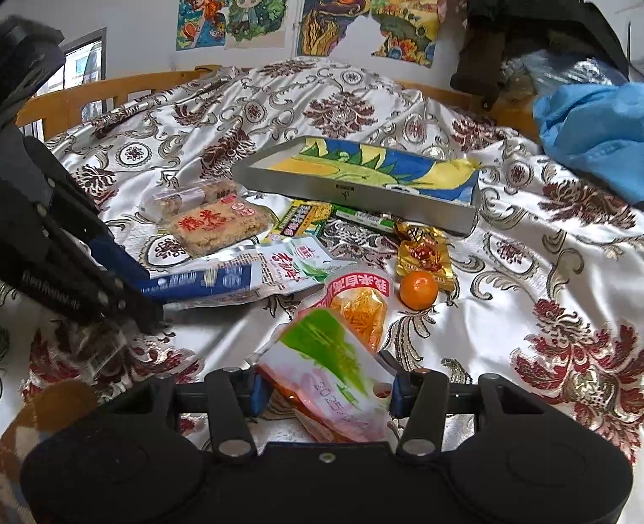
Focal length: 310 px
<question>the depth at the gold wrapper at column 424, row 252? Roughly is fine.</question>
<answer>31 centimeters</answer>
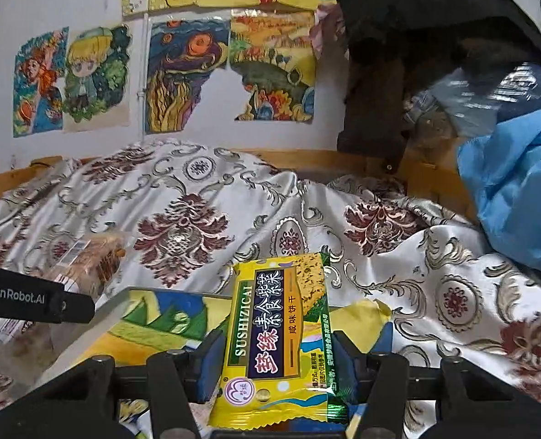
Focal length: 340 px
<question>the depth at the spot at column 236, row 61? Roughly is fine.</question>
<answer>98 centimeters</answer>
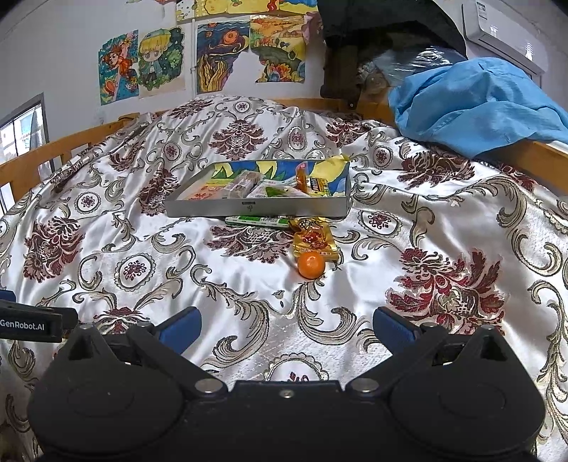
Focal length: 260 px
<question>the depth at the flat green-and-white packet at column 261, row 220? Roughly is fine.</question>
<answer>45 centimeters</answer>
